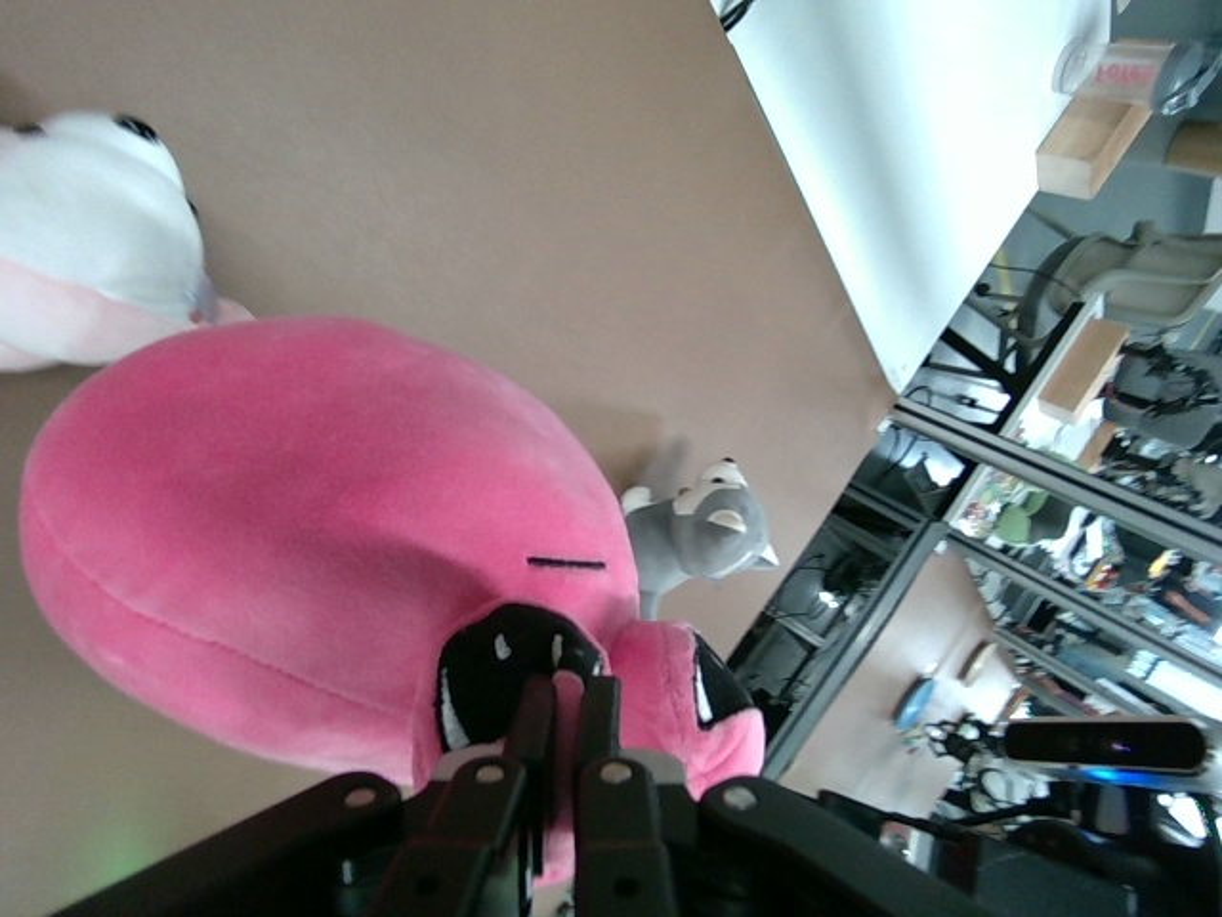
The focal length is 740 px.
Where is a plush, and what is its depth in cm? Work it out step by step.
Position in the image: (312, 533)
Opposite edges: (21, 489), (634, 596)
Size in the image = sqrt((634 - 21)^2 + (596 - 489)^2) = 622 px
Real size ≈ 14.3 cm
Distance = focal length * real size / size in the image = 740 * 14.3 / 622 = 17.0 cm
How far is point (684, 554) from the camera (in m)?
0.816
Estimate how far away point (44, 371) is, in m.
0.429
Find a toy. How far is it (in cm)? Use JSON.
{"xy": [707, 533], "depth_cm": 79.6}
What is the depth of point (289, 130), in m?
0.471
